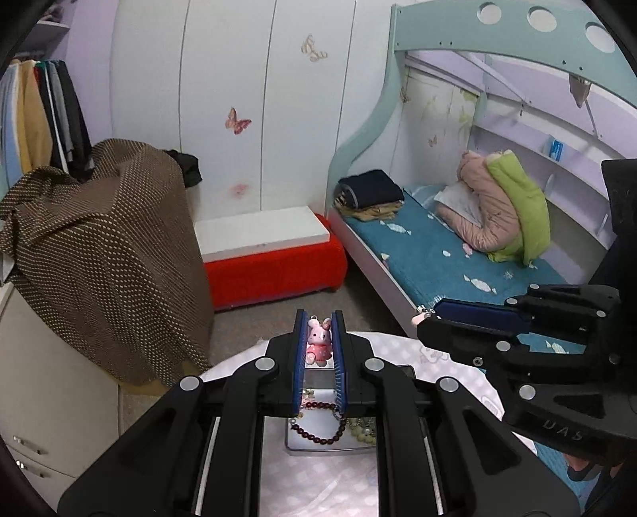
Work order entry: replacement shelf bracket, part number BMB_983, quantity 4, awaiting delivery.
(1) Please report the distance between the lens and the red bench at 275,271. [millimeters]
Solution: 1109 millimetres.
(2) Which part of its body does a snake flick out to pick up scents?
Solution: Its forked tongue
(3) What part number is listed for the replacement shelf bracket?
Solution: The part number listed is BMB_983.
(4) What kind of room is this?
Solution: A bedroom
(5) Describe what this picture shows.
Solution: A black gripper holds a small pink figure above a tray of beaded bracelets in a bedroom with a bed, a red bench and hanging clothes.
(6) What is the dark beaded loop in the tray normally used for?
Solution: Wearing on the wrist as jewellery
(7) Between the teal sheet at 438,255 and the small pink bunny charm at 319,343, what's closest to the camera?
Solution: The small pink bunny charm.
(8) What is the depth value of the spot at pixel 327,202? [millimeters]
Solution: 1392 millimetres.
